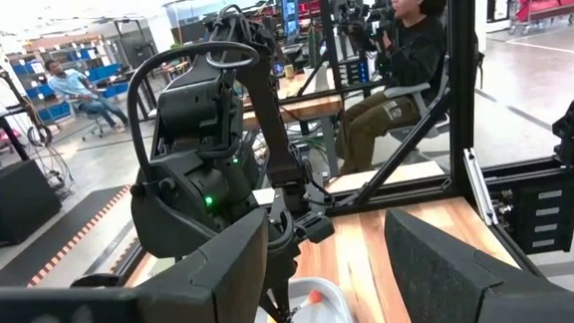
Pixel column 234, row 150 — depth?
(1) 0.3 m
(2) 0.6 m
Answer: 1
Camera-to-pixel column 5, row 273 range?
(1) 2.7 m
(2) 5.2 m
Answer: 1
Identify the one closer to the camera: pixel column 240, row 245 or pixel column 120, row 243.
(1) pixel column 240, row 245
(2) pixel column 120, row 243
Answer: 1
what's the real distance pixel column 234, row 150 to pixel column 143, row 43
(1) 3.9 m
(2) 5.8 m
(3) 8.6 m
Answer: 2
